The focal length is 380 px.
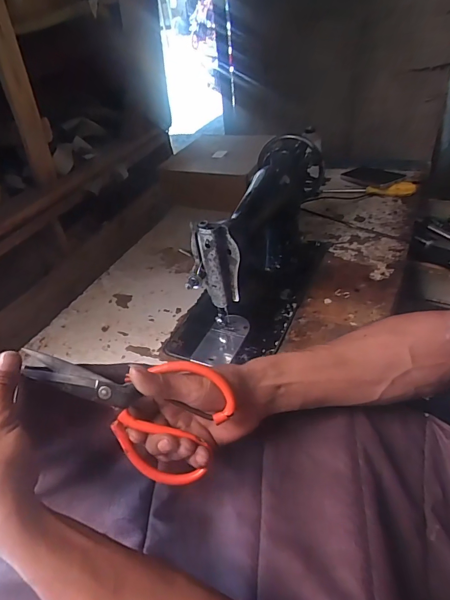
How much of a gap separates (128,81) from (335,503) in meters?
1.12

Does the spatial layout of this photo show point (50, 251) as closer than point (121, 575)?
No

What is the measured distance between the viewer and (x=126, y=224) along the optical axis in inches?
39.72

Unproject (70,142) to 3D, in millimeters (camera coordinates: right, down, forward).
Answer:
(-388, -396, 953)

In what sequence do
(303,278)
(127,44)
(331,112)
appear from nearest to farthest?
(303,278) → (127,44) → (331,112)

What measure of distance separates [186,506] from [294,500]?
111 millimetres

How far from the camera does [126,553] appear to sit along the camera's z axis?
0.958 ft

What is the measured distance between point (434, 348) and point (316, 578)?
9.73 inches

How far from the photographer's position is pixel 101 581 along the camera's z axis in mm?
266

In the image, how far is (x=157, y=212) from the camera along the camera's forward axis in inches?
40.96

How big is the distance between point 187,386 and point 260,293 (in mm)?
371

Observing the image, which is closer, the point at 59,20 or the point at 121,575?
the point at 121,575

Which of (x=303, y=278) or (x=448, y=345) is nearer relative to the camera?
(x=448, y=345)

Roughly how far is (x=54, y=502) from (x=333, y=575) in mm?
280

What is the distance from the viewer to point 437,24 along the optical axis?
0.94 metres

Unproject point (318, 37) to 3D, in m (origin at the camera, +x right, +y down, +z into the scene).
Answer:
(0.246, -0.690, 1.000)

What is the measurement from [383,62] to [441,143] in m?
0.72

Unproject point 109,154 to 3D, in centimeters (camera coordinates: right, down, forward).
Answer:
(-29.9, -37.4, 97.8)

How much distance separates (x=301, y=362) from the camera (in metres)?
0.40

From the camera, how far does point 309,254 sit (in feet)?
2.50

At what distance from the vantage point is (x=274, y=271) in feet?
2.43

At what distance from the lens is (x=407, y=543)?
384mm

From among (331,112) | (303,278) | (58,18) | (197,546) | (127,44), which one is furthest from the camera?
(331,112)
